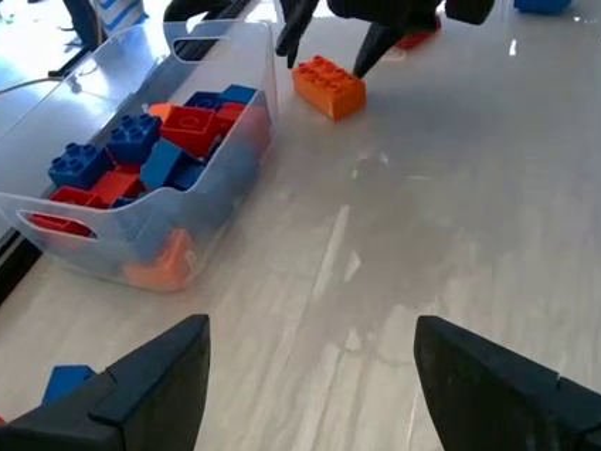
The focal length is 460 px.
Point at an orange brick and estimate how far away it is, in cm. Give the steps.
Pixel: (328, 85)
Opposite edges: (315, 107), (341, 68)
Size in the image = √((341 - 315)² + (107 - 68)²) = 47 px
True size ≈ 3.6 cm
Distance from the camera = focal length · true size / size in the image = 460 · 3.6 / 47 = 35.2 cm
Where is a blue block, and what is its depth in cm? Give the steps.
Pixel: (78, 168)
Opposite edges: (60, 186), (98, 148)
Size in the image = √((98 - 60)² + (186 - 148)²) = 54 px
True size ≈ 3.7 cm
Distance from the camera = focal length · true size / size in the image = 460 · 3.7 / 54 = 31.5 cm
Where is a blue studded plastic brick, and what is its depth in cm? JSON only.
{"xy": [236, 94], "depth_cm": 35.5}
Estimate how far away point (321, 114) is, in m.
0.377
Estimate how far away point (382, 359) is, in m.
0.232
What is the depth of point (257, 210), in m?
0.320
